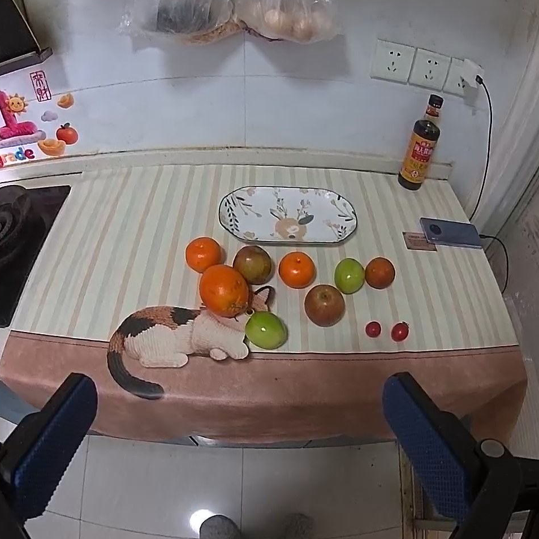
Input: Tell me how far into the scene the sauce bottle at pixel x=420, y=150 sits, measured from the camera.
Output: 26.4in
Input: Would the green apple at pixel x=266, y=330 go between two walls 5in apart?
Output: Yes
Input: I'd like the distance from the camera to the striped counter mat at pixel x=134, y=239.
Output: 26.5in
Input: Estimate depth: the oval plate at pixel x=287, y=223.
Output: 26.8in
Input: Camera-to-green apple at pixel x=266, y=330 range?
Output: 19.9in
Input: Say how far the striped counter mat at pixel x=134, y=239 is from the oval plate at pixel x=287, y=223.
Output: 12.1in
